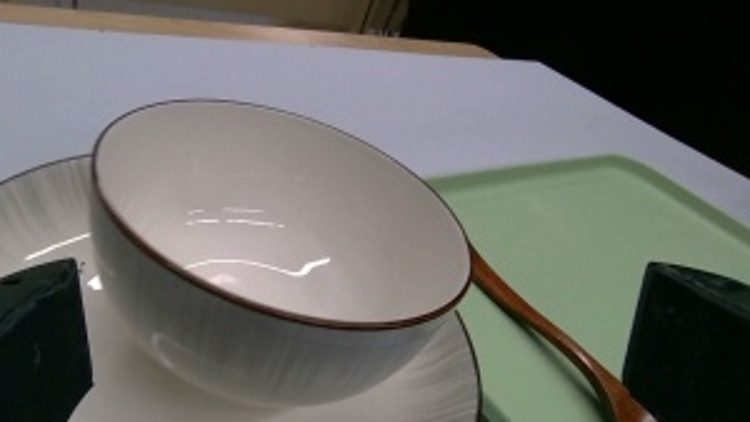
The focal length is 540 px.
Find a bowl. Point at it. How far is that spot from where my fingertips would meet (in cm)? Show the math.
Where the fingertips would meet: at (348, 279), depth: about 11.2 cm
Bowl: at (283, 250), depth: about 20.9 cm
Forward = object depth - fingertip depth = 20.9 - 11.2 = 9.7 cm
Right of the fingertips: about -1.6 cm
Down from the fingertips: about -0.9 cm
Total distance = sqrt(forward^2 + right^2 + down^2) = sqrt(9.7^2 + (-1.6)^2 + (-0.9)^2) = 9.9 cm
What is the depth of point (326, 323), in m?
0.123
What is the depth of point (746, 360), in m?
0.070
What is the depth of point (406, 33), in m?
1.697
